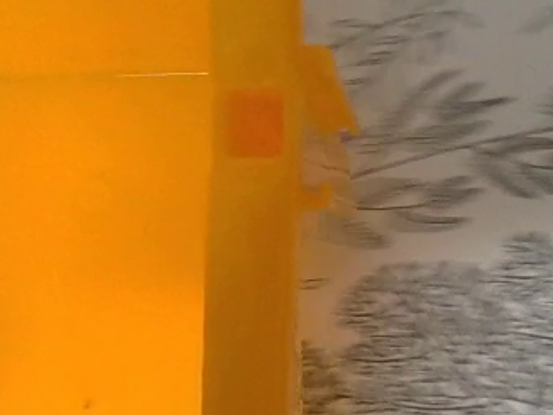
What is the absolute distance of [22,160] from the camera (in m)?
0.159

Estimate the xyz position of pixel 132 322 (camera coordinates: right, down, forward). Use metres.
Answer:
(-0.034, 0.027, 0.154)

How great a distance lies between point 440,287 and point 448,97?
0.147 feet

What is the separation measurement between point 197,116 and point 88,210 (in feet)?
0.114

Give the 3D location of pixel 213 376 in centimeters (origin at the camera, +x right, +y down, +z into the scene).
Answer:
(-0.7, 1.8, 7.0)

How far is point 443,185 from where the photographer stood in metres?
0.160

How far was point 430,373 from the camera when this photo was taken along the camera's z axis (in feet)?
0.511

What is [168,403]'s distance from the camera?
15.2 centimetres

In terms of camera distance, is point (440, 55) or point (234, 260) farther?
point (440, 55)

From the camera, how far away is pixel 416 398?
0.156m

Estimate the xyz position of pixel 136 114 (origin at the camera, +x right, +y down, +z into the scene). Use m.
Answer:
(-0.033, -0.022, 0.155)

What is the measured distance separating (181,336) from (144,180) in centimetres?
3.8

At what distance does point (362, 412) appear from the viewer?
0.157m

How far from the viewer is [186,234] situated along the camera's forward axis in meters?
0.153

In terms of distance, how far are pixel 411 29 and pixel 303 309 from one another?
2.84 inches

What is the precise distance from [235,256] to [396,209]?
97 mm

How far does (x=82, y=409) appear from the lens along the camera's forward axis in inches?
6.08

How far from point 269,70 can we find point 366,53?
0.327ft

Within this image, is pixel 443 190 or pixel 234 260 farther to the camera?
pixel 443 190

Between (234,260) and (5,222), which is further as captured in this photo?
(5,222)

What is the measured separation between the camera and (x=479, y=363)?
15.4 cm
